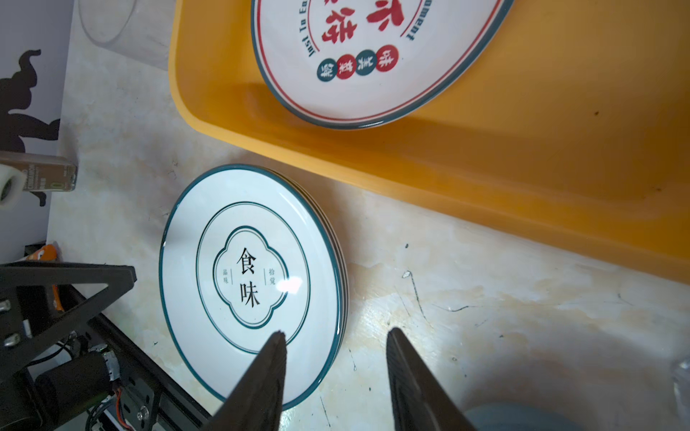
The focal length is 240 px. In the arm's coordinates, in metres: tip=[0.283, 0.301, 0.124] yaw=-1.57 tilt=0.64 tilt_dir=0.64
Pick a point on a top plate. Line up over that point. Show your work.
Top plate: at (355, 61)
Where the gripper would land: (388, 275)
Gap right in the picture ~ -0.019 m
Gap up in the picture ~ 0.156 m
Picture right, in the arm's axes = (cos(yaw), sin(yaw)) = (cos(-1.57), sin(-1.57)) = (0.001, -1.000)
Picture up, in the arm's axes = (-sin(yaw), cos(yaw)) = (1.000, 0.001)
Move = gap right * picture right + gap up * picture up = -0.019 * (0.001, -1.000) + 0.156 * (1.000, 0.001) = (0.156, 0.019) m
Goal = tip + move = (0.283, 0.301) + (0.156, 0.019) = (0.439, 0.320) m
Length of the move = sqrt(0.156**2 + 0.019**2) = 0.157 m
Lined up before moving (within 0.02 m)? 0.157 >= 0.02, so no
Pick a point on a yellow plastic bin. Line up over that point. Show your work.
Yellow plastic bin: at (547, 150)
Where the gripper would land: (388, 275)
Gap right in the picture ~ 0.102 m
Gap up in the picture ~ 0.083 m
Picture right, in the arm's axes = (cos(yaw), sin(yaw)) = (cos(-1.57), sin(-1.57)) = (0.001, -1.000)
Picture up, in the arm's axes = (-sin(yaw), cos(yaw)) = (1.000, 0.001)
Move = gap right * picture right + gap up * picture up = 0.102 * (0.001, -1.000) + 0.083 * (1.000, 0.001) = (0.083, -0.102) m
Goal = tip + move = (0.283, 0.301) + (0.083, -0.102) = (0.366, 0.199) m
Length of the move = sqrt(0.083**2 + (-0.102)**2) = 0.132 m
Lined up before moving (within 0.02 m)? 0.132 >= 0.02, so no
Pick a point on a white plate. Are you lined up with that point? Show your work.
White plate: at (250, 276)
Where the gripper would land: (388, 275)
Gap right in the picture ~ -0.126 m
Gap up in the picture ~ -0.008 m
Picture right, in the arm's axes = (cos(yaw), sin(yaw)) = (cos(-1.57), sin(-1.57)) = (0.001, -1.000)
Picture up, in the arm's axes = (-sin(yaw), cos(yaw)) = (1.000, 0.001)
Move = gap right * picture right + gap up * picture up = -0.126 * (0.001, -1.000) + (-0.008) * (1.000, 0.001) = (-0.008, 0.126) m
Goal = tip + move = (0.283, 0.301) + (-0.008, 0.126) = (0.275, 0.427) m
Length of the move = sqrt((-0.008)**2 + 0.126**2) = 0.126 m
Lined up (within 0.02 m)? 0.126 >= 0.02, so no
